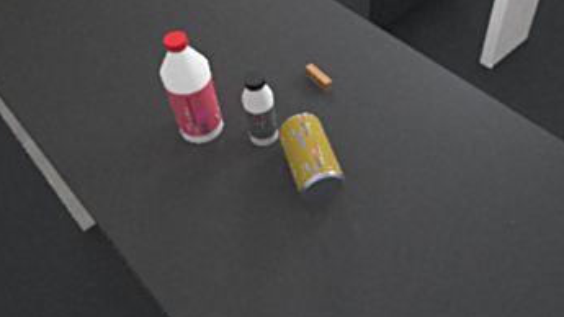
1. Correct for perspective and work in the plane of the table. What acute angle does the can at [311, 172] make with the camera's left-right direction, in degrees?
74 deg.
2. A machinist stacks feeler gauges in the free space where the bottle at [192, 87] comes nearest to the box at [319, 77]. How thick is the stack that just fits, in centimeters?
17 cm.
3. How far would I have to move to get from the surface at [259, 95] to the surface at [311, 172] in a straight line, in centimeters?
14 cm.
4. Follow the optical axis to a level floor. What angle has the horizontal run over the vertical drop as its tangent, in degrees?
38 deg.
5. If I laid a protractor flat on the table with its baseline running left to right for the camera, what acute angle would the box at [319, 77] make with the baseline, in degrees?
54 deg.
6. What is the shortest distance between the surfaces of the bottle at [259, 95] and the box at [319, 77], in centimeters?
11 cm.
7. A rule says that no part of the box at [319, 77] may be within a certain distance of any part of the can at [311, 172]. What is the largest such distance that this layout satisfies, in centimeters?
10 cm.
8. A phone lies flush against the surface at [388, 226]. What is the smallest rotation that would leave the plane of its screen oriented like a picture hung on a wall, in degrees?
90 deg.
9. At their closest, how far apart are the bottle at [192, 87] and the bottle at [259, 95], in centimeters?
5 cm.
